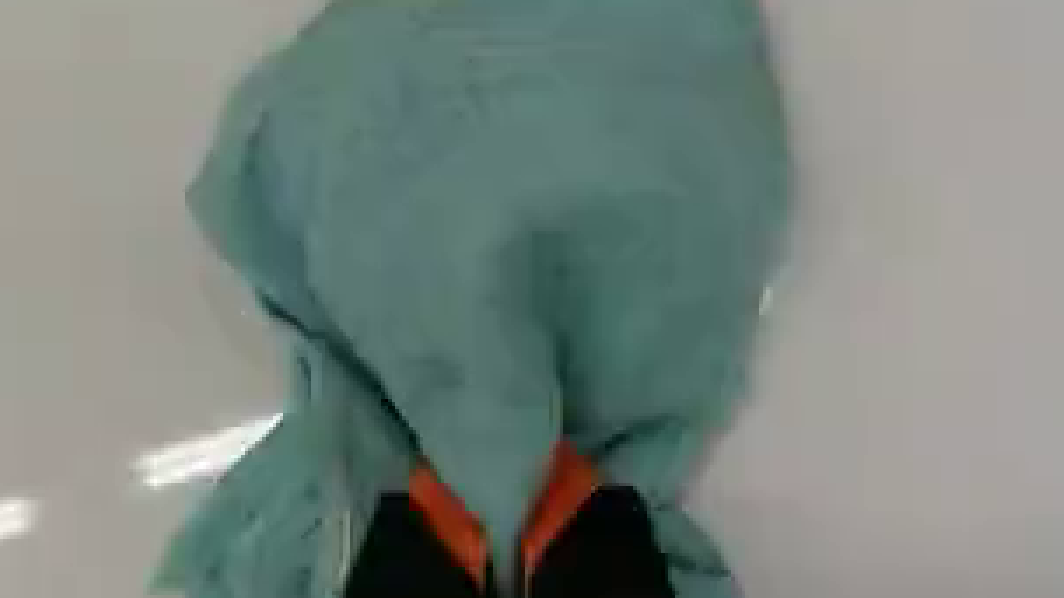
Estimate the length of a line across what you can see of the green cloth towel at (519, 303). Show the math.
Real span ≈ 12.7 cm
Endpoints: (250, 281), (752, 322)
Span in the image = √((752 − 250)² + (322 − 281)²) = 504 px
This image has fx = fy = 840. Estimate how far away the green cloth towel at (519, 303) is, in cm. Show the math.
Depth = focal length × real span ÷ span in the image = 840 × 12.7 ÷ 504 = 21.2 cm
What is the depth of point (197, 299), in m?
0.25
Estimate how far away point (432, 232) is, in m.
0.20
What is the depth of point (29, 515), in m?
0.26
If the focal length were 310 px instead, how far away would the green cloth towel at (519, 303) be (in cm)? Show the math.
Depth = focal length × real span ÷ span in the image = 310 × 12.7 ÷ 504 = 7.8 cm
